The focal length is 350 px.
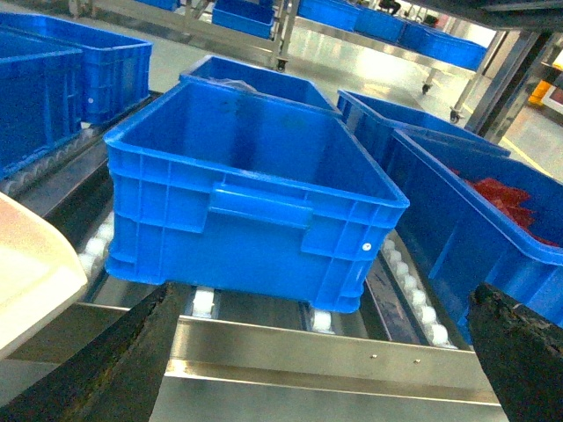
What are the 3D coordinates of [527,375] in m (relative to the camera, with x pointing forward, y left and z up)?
(0.076, -0.052, -0.034)

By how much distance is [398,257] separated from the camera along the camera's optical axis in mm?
632

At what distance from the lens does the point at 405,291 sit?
55.7 cm

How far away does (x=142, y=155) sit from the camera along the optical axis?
0.325 m

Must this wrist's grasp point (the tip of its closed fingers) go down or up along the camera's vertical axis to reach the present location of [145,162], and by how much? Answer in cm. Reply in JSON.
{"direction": "up", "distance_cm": 7.5}

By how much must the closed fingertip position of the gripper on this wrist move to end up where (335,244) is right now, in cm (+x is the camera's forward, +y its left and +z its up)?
(29.0, -4.4, -0.7)

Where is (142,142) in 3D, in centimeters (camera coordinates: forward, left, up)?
(41.5, 17.3, 8.9)

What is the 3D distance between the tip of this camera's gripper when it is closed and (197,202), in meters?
0.274

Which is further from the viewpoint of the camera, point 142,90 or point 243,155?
point 142,90

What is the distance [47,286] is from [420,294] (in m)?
0.483

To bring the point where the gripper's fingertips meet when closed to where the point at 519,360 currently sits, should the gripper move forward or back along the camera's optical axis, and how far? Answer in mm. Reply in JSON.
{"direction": "back", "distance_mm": 24}

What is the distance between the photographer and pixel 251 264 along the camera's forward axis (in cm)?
40.0

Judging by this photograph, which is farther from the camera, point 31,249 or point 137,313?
point 31,249

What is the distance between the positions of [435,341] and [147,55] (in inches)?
40.21

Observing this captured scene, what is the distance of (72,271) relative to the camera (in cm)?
24.4

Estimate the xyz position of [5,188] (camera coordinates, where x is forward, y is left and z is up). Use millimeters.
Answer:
(519, 420, 43)

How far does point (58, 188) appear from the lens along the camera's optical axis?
505 mm

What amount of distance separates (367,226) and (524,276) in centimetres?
20.1

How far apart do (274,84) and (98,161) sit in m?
0.636

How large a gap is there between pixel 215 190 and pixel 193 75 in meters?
0.536

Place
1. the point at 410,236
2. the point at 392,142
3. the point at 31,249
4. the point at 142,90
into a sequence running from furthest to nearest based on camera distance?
the point at 142,90, the point at 392,142, the point at 410,236, the point at 31,249

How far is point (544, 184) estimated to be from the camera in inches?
30.06

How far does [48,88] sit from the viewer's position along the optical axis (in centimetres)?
59.8

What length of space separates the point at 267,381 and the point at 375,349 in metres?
0.130

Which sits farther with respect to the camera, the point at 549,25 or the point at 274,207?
the point at 549,25

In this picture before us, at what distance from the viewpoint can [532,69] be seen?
0.932 meters

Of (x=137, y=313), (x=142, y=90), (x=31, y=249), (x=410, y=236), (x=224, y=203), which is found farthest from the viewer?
(x=142, y=90)
